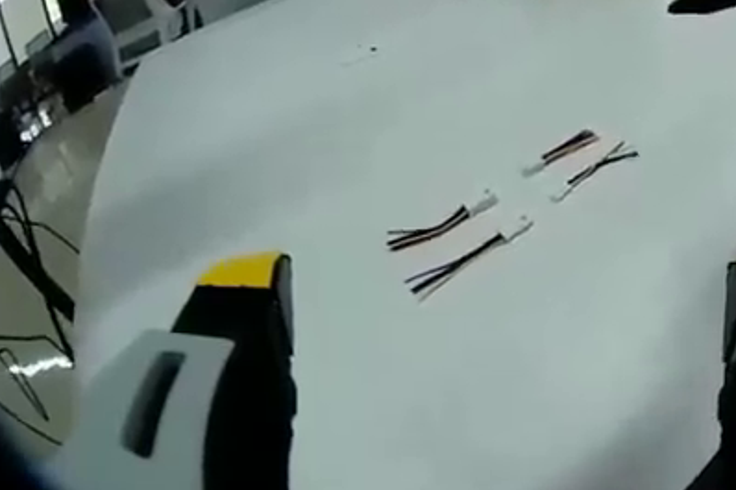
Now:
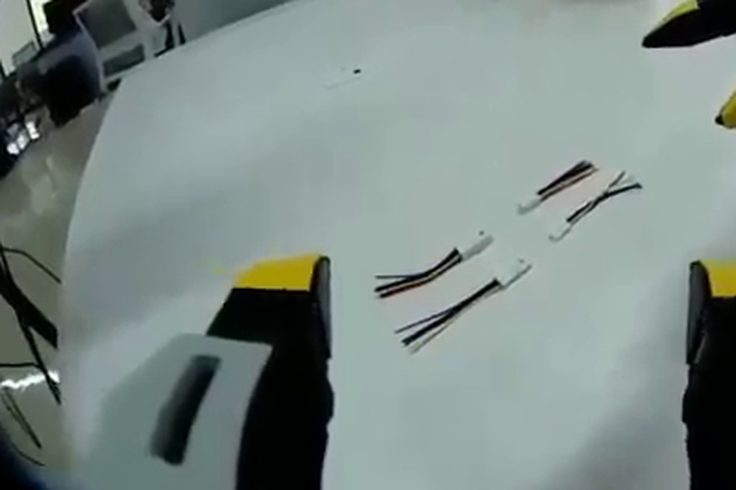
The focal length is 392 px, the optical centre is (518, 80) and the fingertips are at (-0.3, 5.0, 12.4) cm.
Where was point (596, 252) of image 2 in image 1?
[597, 214]
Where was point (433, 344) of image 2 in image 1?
[440, 293]
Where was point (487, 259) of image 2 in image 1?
[492, 216]
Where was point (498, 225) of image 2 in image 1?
[503, 185]
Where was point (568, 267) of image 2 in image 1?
[570, 226]
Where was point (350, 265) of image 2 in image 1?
[361, 223]
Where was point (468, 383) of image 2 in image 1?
[471, 330]
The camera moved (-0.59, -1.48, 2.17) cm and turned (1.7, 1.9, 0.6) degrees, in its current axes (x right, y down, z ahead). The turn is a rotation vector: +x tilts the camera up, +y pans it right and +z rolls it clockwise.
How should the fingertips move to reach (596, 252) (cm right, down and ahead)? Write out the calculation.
In image 1: (597, 214)
Lens distortion: too large to triangulate
Depth ≈ 25.8 cm
Right of the camera ≈ 5.6 cm
Down from the camera ≈ 12.3 cm
From the fingertips = (right, down, depth) - fingertips = (5.6, 12.3, 25.8) - (-0.3, 5.0, 12.4) = (5.9, 7.3, 13.4) cm
Between the fingers? no
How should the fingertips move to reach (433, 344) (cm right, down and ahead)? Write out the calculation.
In image 1: (440, 293)
Lens distortion: too large to triangulate
Depth ≈ 19.7 cm
Right of the camera ≈ -5.2 cm
Down from the camera ≈ 16.3 cm
From the fingertips = (right, down, depth) - fingertips = (-5.2, 16.3, 19.7) - (-0.3, 5.0, 12.4) = (-4.9, 11.3, 7.3) cm
Between the fingers? no
